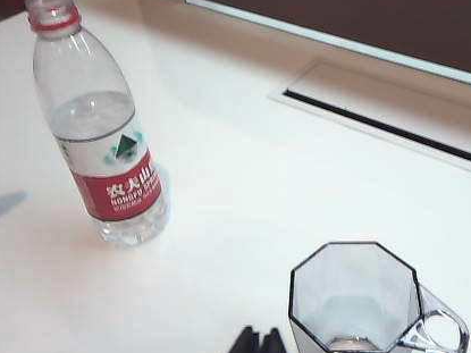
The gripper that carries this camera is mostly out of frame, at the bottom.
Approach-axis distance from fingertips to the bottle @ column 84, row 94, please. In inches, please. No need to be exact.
11 inches.
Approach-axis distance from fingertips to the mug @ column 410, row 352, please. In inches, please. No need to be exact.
5 inches.
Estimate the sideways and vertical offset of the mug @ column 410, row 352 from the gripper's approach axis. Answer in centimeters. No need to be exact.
6 centimeters to the right / 18 centimeters down.
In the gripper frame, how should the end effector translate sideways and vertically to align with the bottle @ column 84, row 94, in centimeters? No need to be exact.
16 centimeters to the left / 8 centimeters down.
